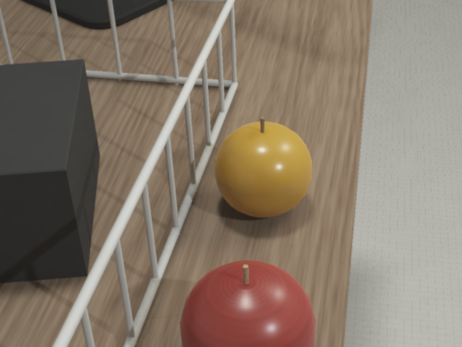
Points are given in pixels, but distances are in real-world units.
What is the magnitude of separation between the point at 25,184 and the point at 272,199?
0.144 m

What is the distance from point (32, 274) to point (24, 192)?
6.0 centimetres

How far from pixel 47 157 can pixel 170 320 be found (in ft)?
0.365

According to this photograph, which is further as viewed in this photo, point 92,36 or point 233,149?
point 92,36

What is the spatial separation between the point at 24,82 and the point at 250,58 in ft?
0.769

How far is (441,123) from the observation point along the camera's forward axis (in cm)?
181.2

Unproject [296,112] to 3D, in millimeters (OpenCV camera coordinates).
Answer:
(50, -47, 595)

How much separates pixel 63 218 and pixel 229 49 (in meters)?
0.298

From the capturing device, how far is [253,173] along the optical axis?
1.509 ft

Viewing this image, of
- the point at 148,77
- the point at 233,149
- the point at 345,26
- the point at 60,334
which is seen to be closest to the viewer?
the point at 60,334

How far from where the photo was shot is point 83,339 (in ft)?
1.376

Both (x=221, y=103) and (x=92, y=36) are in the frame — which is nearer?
(x=221, y=103)

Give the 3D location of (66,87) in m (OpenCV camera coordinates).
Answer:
(-0.102, -0.053, 0.481)

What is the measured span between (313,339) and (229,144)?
148 mm

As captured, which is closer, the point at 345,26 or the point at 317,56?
the point at 317,56

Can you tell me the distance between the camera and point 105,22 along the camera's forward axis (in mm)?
717

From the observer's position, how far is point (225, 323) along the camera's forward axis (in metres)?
0.352

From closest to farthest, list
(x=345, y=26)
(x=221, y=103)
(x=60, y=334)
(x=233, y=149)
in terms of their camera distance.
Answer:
(x=60, y=334)
(x=233, y=149)
(x=221, y=103)
(x=345, y=26)

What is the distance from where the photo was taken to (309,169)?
1.566ft

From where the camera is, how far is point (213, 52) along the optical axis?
0.678 meters

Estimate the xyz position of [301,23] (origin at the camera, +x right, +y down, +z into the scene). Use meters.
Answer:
(0.065, -0.138, 0.718)

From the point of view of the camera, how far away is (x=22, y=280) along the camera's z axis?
455 mm

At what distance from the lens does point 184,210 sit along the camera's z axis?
1.625ft
